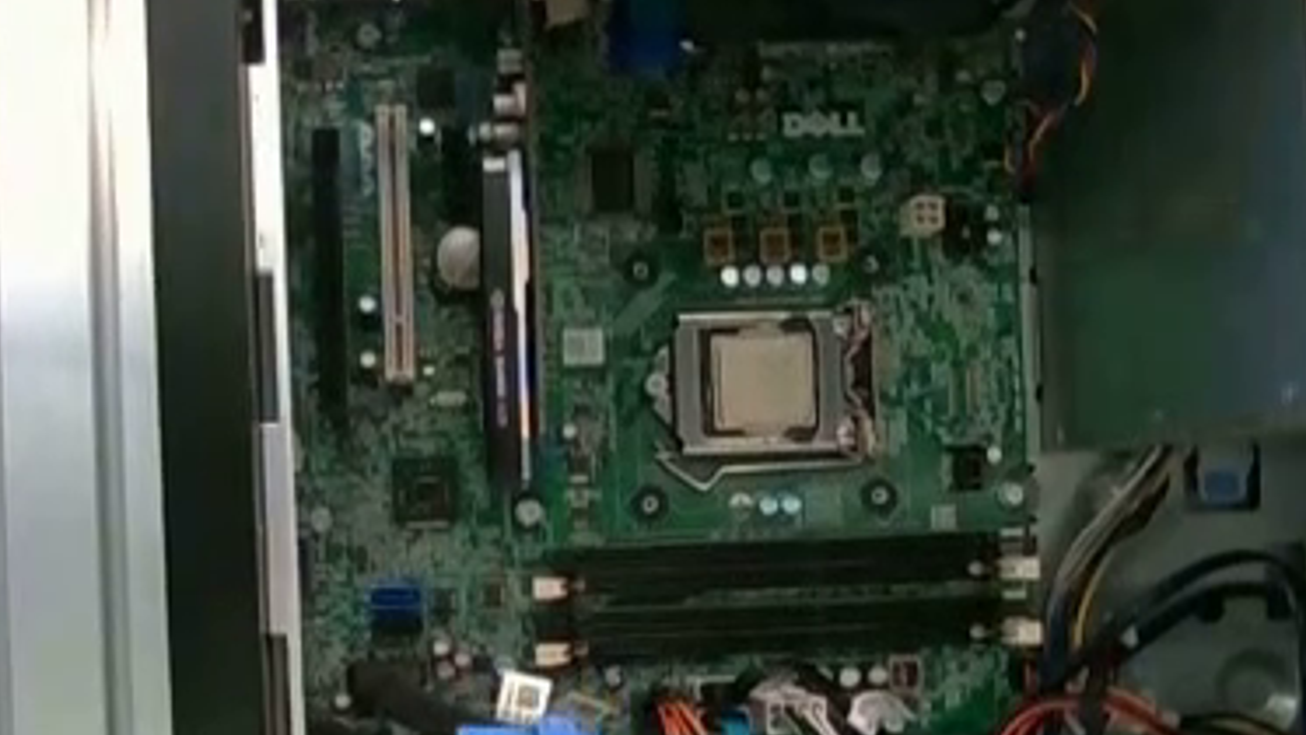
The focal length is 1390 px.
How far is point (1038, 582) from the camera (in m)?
0.454
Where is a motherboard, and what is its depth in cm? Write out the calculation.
Position in the image: (660, 362)
Opposite edges: (658, 68), (658, 684)
Apparent span = 684 − 68 = 616 px
Physical span ≈ 19.8 cm
Depth = focal length × physical span ÷ apparent span = 1390 × 19.8 ÷ 616 = 44.7 cm
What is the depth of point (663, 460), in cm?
44.1
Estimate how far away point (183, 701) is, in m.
0.283
